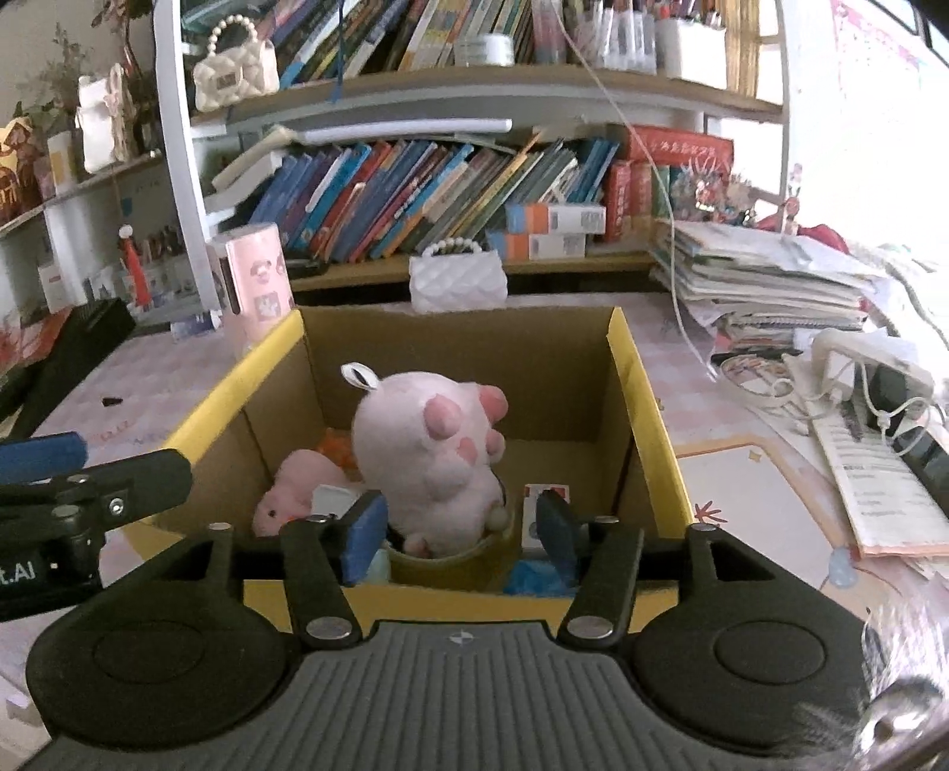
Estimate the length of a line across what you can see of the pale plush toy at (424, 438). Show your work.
Physical span: about 9.5 cm
Opposite edges: (424, 556), (425, 372)
Apparent span = sqrt((425 - 424)^2 + (556 - 372)^2) = 184 px
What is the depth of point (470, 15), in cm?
47.5
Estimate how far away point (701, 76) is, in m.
0.437
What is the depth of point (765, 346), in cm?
44.4
